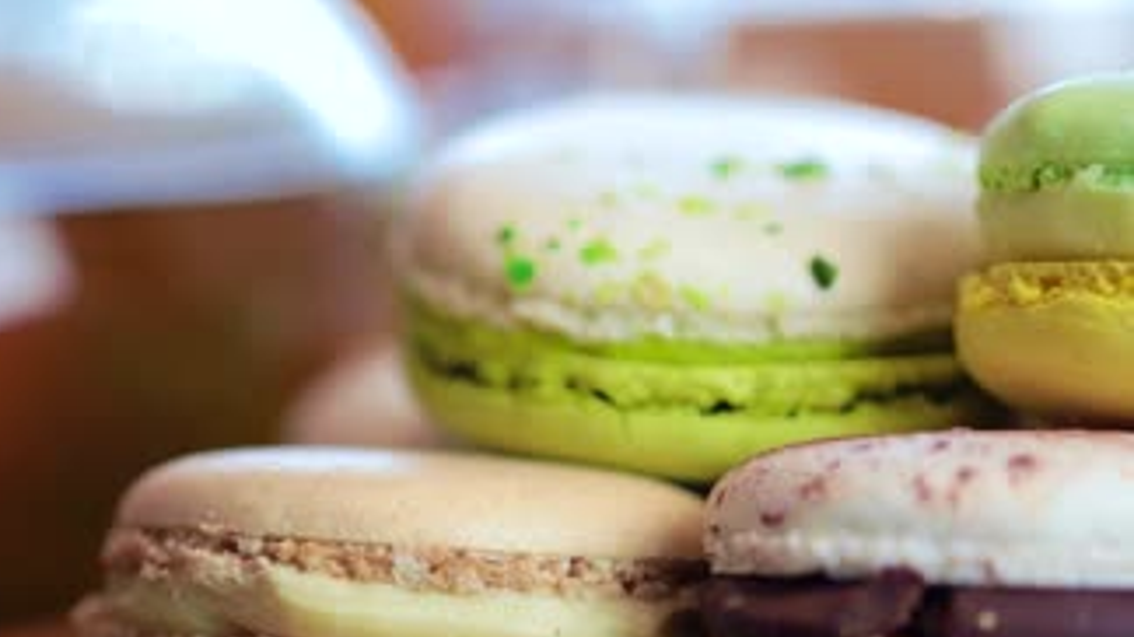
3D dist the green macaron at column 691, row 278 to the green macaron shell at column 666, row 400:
1.0 cm
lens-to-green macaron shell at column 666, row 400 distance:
32.2 cm
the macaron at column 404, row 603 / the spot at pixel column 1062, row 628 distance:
5.0 cm
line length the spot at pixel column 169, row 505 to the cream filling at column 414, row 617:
2.5 cm
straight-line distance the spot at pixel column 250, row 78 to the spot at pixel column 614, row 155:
9.1 cm
